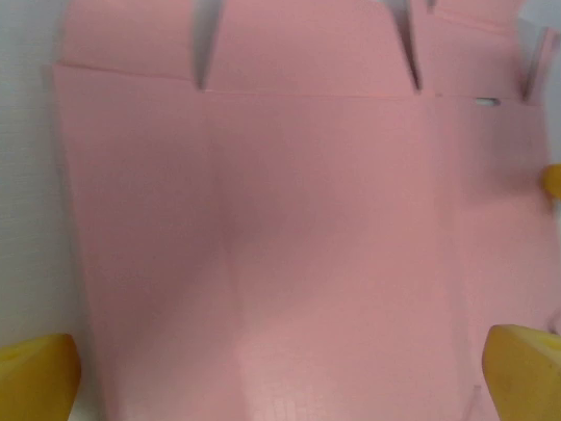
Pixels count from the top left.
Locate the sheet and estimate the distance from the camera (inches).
<299, 213>, 5.7 inches
